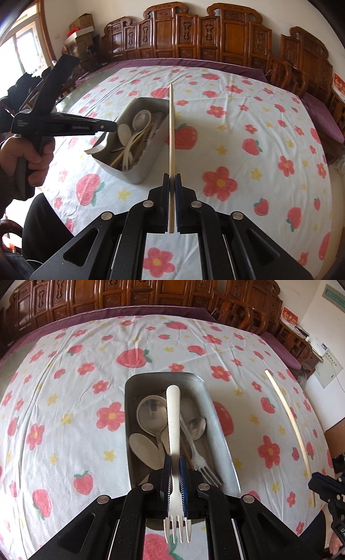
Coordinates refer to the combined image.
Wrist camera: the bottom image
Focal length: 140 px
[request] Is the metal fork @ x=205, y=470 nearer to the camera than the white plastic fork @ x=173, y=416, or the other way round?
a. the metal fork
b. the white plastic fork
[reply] b.
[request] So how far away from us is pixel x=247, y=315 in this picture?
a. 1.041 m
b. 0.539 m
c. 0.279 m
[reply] b.
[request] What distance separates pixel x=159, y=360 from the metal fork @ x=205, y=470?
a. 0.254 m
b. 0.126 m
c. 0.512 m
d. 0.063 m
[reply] a.
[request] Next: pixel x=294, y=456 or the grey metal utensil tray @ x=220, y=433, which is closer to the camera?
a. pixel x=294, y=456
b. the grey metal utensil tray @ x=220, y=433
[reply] b.
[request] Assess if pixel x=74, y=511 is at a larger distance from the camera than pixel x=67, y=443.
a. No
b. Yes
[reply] a.
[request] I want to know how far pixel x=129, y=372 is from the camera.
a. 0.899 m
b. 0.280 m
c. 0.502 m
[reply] b.
